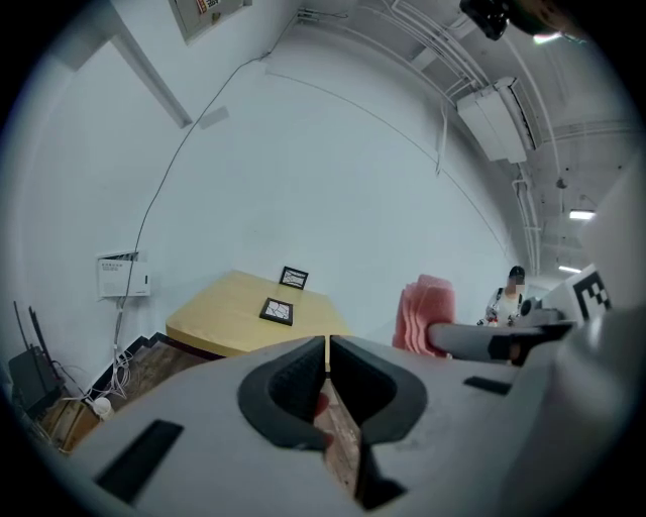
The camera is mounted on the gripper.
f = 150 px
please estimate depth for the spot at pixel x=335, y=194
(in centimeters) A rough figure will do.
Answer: 89cm
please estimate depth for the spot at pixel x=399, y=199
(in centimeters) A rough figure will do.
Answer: 100cm
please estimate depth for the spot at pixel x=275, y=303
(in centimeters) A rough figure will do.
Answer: 58cm
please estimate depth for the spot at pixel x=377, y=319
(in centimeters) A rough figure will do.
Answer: 108cm
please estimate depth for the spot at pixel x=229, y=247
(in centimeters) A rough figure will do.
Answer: 79cm
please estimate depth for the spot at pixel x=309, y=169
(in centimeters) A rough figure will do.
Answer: 84cm
